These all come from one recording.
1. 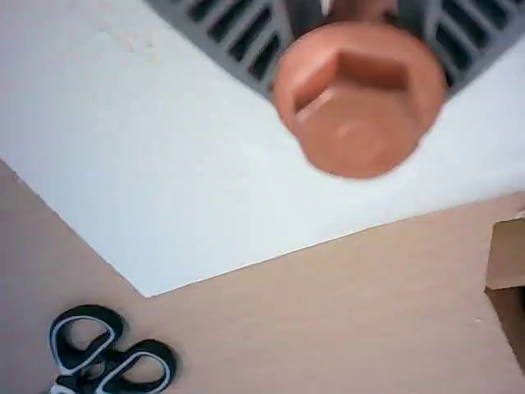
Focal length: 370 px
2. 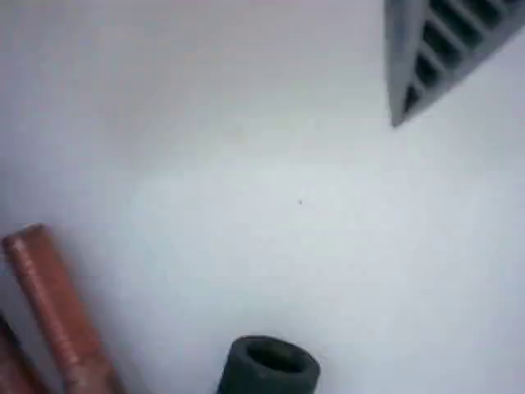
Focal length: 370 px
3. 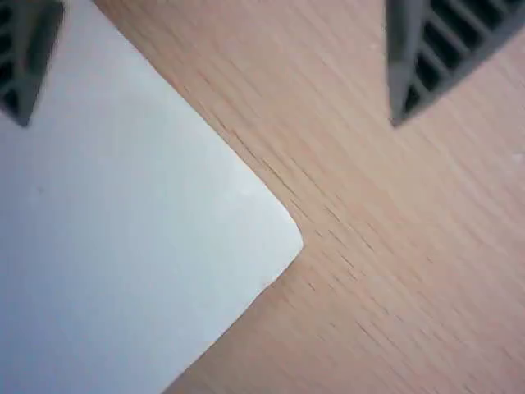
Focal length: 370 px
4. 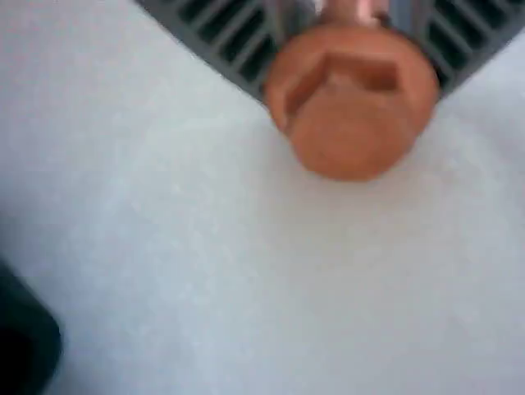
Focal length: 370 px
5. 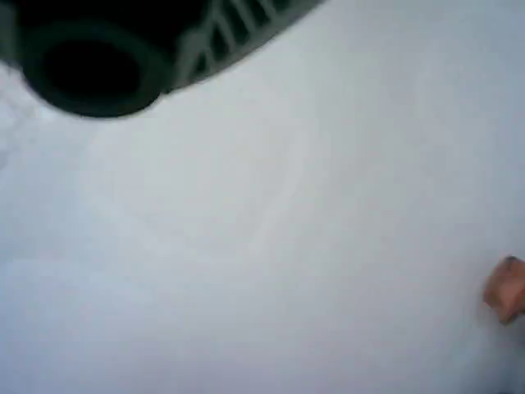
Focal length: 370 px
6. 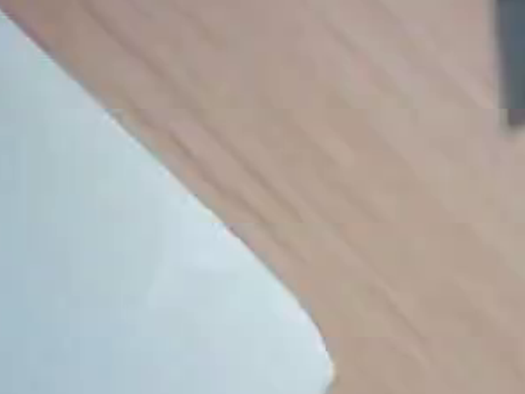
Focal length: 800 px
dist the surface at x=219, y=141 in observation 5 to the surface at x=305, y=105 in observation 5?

About 57 millimeters

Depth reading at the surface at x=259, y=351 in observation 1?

About 274 millimeters

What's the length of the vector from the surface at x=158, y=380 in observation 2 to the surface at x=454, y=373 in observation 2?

About 117 millimeters

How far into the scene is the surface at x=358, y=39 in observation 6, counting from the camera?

About 217 millimeters

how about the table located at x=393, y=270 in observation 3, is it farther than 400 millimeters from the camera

No

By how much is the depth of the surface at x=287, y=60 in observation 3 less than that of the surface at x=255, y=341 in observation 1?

64 millimeters

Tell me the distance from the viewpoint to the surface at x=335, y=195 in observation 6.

About 217 millimeters

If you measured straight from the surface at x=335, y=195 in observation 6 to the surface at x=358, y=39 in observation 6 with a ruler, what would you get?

About 40 millimeters

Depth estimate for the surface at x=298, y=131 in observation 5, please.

About 230 millimeters

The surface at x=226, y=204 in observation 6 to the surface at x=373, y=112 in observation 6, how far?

About 45 millimeters

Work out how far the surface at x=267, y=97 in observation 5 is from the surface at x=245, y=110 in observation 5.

About 16 millimeters

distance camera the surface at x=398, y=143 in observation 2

About 157 millimeters

